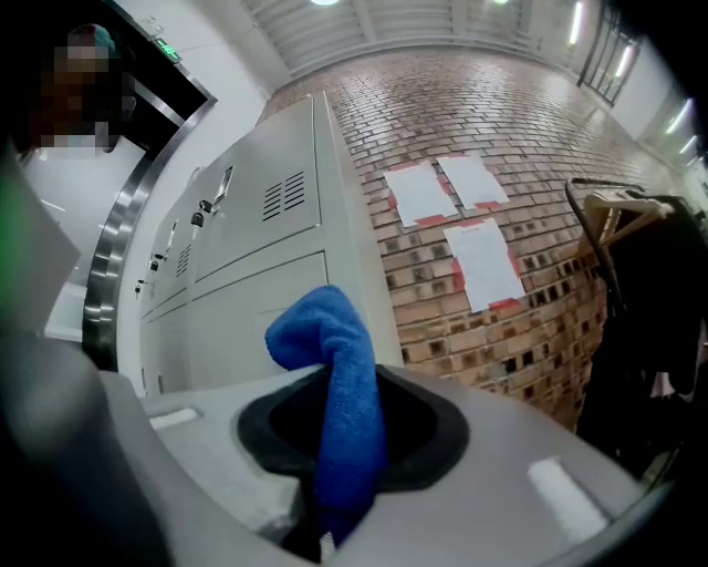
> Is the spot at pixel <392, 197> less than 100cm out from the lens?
Yes.
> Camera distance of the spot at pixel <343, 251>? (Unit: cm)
Approx. 15.3cm.
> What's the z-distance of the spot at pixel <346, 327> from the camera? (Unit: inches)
Approx. 4.0in.
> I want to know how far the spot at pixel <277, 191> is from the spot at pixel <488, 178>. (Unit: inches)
Approx. 31.9in.
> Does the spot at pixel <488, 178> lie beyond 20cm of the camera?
Yes.
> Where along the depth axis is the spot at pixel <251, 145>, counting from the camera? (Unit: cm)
Approx. 29.5cm.
